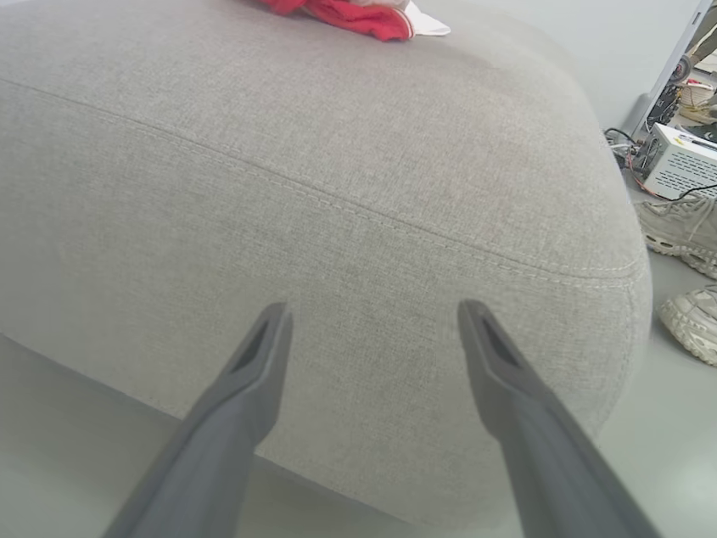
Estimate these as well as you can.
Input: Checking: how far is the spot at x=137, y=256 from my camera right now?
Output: around 25 cm
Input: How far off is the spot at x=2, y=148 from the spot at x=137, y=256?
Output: around 11 cm
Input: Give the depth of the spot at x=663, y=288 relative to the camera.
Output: around 82 cm
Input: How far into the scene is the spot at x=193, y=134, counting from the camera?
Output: around 24 cm
